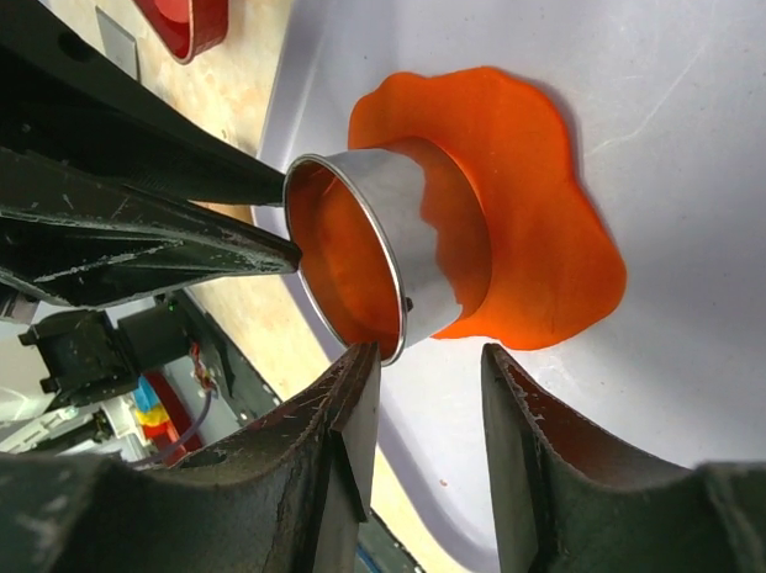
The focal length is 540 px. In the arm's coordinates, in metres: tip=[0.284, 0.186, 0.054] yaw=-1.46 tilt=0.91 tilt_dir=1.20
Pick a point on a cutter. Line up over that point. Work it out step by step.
Cutter: at (437, 228)
Spot straight below the gripper: (511, 311)
Offset right in the picture: about -0.012 m
Offset up in the picture: about 0.031 m
Picture right, in the arm's axes = (cos(yaw), sin(yaw)) = (cos(-1.46), sin(-1.46)) = (0.111, -0.994)
Picture up, in the arm's axes = (-sin(yaw), cos(yaw)) = (0.994, 0.111)
Move = offset right * picture right + offset up * picture up = -0.012 * (0.111, -0.994) + 0.031 * (0.994, 0.111) = (0.029, 0.015) m
Goal = tip + move = (0.284, 0.186) + (0.029, 0.015) = (0.313, 0.201) m
Distance to move = sqrt(0.029^2 + 0.015^2) = 0.033 m
Lined up already (within 0.02 m)? 0.033 >= 0.02, so no
